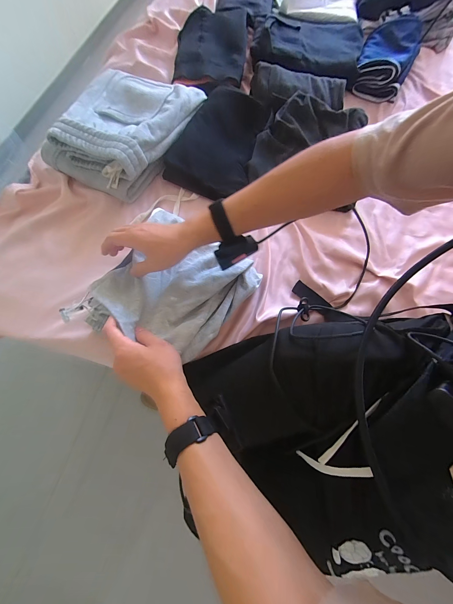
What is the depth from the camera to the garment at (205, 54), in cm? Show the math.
Edges: (207, 8), (207, 93)
Physical size across the line of sight ≈ 24.4 cm
Apparent size = 93 − 8 = 85 px
Focal length ≈ 240 px
Distance = focal length × physical size / apparent size = 240 × 24.4 / 85 = 68.9 cm
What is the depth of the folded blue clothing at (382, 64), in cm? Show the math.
Edges: (409, 14), (365, 99)
Physical size across the line of sight ≈ 28.3 cm
Apparent size = √((409 − 365)² + (99 − 14)²) = 96 px
Distance = focal length × physical size / apparent size = 240 × 28.3 / 96 = 70.8 cm
